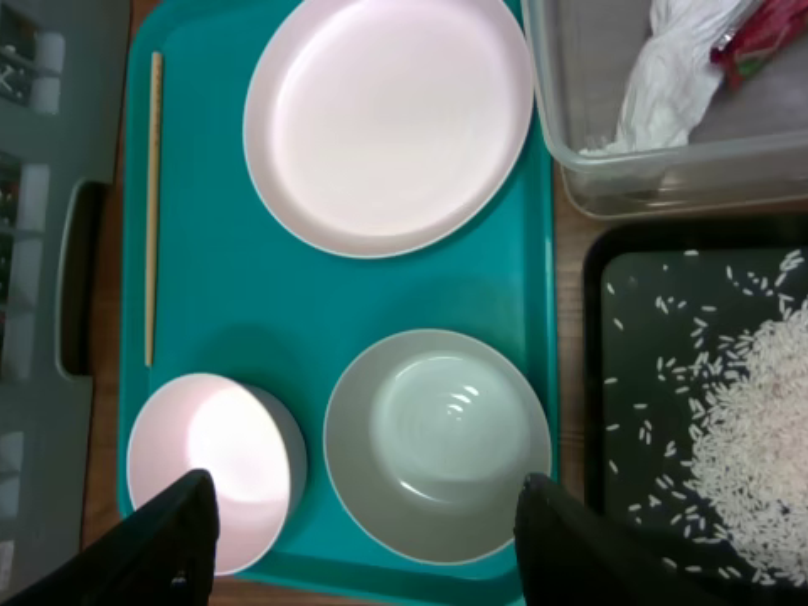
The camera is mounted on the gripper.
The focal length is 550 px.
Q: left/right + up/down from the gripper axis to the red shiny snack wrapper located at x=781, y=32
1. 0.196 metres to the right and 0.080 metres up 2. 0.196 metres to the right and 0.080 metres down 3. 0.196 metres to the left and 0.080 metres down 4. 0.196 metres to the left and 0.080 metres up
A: 1
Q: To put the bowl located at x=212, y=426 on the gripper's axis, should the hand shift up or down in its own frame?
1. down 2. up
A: 1
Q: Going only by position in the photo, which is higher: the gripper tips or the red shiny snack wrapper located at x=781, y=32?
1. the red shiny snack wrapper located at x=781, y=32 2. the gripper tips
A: 1
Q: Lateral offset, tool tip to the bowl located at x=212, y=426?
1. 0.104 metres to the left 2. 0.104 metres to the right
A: 1
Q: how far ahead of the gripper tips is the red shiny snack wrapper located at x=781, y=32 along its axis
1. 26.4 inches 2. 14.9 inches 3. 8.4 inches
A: 3
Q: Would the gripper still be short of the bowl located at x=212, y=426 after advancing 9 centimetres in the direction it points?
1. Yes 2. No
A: 1
